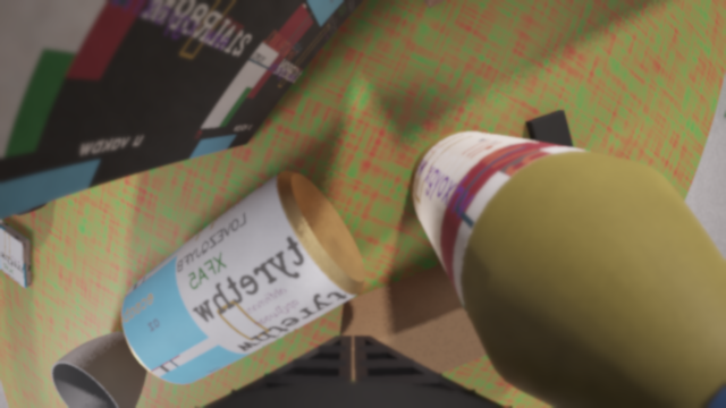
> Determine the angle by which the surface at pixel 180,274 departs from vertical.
Approx. 45 deg.
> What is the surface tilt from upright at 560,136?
Approx. 90 deg.
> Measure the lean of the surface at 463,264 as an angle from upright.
Approx. 0 deg.
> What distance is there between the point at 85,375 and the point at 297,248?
Approx. 22.7 centimeters.
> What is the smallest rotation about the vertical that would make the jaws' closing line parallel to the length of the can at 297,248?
Approx. 34 deg.
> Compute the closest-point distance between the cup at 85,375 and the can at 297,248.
Approx. 5.1 centimeters.
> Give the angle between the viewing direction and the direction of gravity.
Approx. 13 deg.
